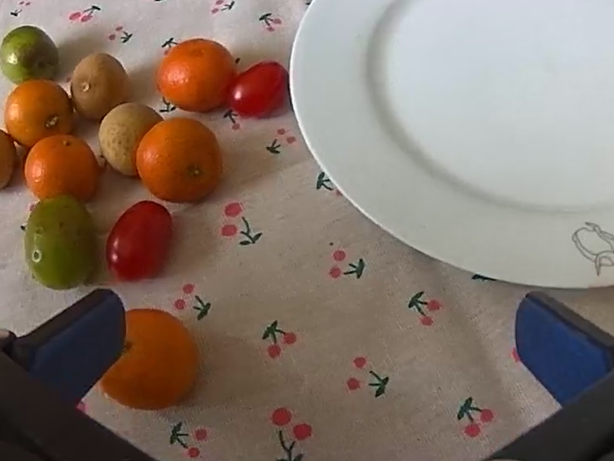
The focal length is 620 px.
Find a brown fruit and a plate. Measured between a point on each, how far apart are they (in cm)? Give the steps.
Brown fruit: at (99, 84), depth ≈ 25.1 cm
Plate: at (530, 96), depth ≈ 23.8 cm
Offset across the image ≈ 17.7 cm
Depth offset = 25.1 − 23.8 = 1.3 cm
Distance = √(offset across the image² + depth offset²) = √(17.7² + 1.3²) = 17.7 cm
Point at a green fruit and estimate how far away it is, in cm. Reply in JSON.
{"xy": [57, 239], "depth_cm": 20.4}
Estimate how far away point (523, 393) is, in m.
0.174
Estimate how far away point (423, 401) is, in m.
0.177
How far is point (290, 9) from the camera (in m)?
0.293
